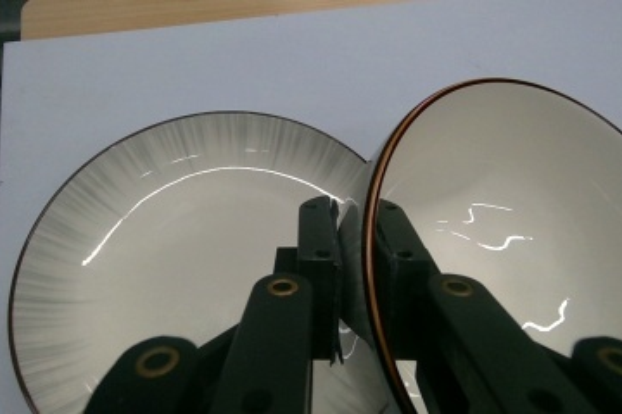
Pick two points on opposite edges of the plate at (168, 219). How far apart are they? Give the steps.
Actual size ~ 17.2 cm
Opposite edges: (11, 325), (338, 143)
Size in pixels = sqrt((338 - 11)**2 + (325 - 143)**2) = 374 px
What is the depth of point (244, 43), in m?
0.294
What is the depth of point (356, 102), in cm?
27.7
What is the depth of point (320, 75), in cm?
28.7
